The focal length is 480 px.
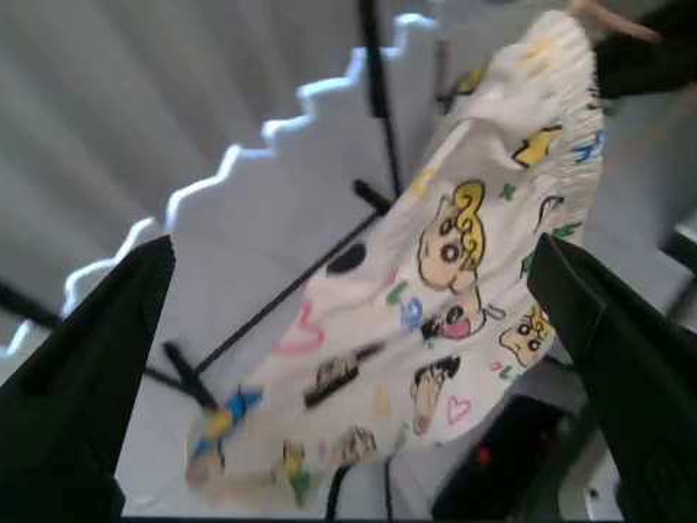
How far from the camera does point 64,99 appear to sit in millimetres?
1081

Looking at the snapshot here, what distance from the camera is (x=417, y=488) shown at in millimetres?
1023

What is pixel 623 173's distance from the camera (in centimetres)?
134.2

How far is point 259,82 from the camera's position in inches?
57.24

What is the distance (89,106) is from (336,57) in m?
0.846

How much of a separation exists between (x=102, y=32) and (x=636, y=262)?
4.617 feet

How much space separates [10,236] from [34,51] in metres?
0.503

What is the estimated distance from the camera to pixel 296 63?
60.13 inches

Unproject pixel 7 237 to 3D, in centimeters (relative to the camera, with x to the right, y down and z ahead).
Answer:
(-91.7, -6.4, 119.4)

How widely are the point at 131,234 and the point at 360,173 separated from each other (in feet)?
2.498

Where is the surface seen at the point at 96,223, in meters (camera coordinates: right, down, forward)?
(-0.754, -0.115, 1.354)

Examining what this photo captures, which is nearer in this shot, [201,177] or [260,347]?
[260,347]

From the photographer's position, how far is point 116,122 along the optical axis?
1219 millimetres

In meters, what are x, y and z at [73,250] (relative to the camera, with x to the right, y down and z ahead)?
(-0.831, -0.032, 1.360)

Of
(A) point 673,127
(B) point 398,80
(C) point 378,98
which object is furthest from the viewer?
(B) point 398,80

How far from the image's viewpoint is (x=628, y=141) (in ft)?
4.570

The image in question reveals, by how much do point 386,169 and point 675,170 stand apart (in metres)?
0.781

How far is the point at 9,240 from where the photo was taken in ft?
3.944

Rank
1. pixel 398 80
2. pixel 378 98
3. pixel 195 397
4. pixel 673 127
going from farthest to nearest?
pixel 398 80 → pixel 673 127 → pixel 195 397 → pixel 378 98

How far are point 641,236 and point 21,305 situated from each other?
53.68 inches

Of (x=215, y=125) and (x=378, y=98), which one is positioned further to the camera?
(x=215, y=125)

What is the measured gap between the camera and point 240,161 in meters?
1.579
